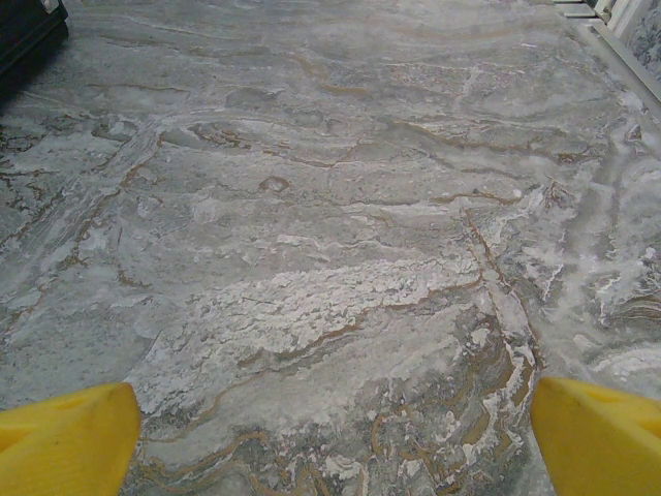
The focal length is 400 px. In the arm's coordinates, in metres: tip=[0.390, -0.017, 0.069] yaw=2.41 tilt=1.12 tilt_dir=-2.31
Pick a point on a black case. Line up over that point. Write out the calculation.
Black case: at (26, 31)
Where the gripper would land: (334, 452)
Offset right in the image ≈ -0.185 m
Offset up in the image ≈ 0.227 m
Image right, in the arm's axes = (cos(yaw), sin(yaw)) = (cos(2.41), sin(2.41)) = (-0.744, 0.668)
Image up, in the arm's axes = (-sin(yaw), cos(yaw)) = (-0.668, -0.744)
Move = offset right × image right + offset up × image up = -0.185 × (-0.744, 0.668) + 0.227 × (-0.668, -0.744) = (-0.014, -0.292) m
Goal = tip + move = (0.390, -0.017) + (-0.014, -0.292) = (0.376, -0.309) m
Distance to move = √((-0.014)² + (-0.292)²) = 0.292 m
Lined up to begin with (within 0.02 m)? 0.292 ≥ 0.02, so no
